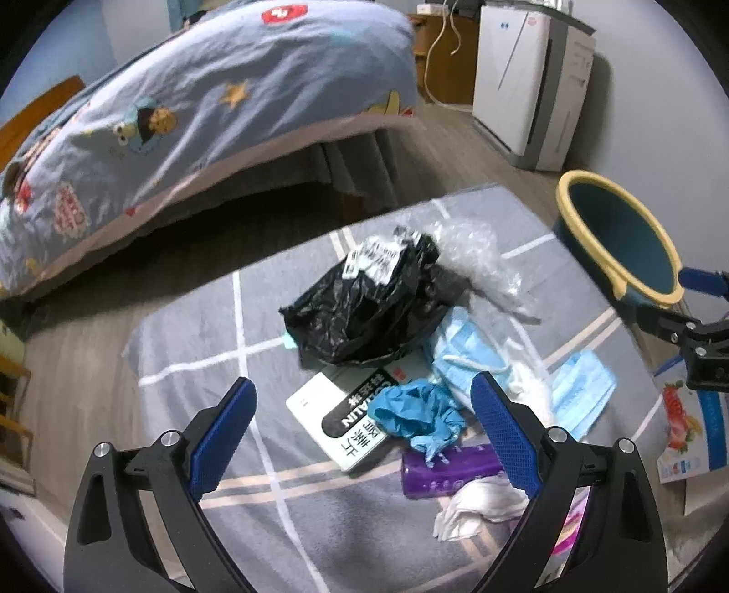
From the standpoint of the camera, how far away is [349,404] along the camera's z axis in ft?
0.63

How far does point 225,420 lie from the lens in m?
0.08

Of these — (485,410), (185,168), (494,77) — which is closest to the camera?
(485,410)

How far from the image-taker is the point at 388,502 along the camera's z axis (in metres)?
0.17

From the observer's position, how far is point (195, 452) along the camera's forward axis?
60mm

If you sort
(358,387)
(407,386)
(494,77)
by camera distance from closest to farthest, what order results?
(407,386)
(358,387)
(494,77)

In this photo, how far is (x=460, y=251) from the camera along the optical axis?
240mm

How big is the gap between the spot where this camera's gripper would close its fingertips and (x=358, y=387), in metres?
0.07

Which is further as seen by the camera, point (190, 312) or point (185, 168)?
point (185, 168)

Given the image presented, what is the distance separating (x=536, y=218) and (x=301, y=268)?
0.972 ft

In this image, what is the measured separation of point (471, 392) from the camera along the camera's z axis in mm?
108

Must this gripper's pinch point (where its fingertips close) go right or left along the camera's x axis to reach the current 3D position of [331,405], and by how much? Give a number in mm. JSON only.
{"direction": "left", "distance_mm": 24}

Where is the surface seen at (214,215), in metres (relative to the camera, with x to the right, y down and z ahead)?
(-0.438, -0.251, 0.708)

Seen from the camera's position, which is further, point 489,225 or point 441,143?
point 441,143

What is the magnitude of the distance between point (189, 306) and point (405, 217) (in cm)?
26.6

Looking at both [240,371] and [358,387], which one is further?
[240,371]

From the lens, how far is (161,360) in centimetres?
23.3

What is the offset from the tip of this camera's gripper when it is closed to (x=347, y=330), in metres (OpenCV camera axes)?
(-0.010, -0.017, 0.038)

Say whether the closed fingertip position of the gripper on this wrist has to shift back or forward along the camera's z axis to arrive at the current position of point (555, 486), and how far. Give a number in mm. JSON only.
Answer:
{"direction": "back", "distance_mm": 85}

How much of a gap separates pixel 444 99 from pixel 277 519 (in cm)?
156.2

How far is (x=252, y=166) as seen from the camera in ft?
1.43

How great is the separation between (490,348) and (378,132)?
45.2cm

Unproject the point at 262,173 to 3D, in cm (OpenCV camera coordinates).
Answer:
(-19.0, -23.7, 45.8)

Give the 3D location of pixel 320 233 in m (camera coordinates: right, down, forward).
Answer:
(-0.101, -0.157, 0.629)

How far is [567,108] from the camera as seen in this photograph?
549 mm

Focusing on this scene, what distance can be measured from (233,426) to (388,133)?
1.832 feet

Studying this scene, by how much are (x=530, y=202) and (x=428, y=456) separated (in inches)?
30.96
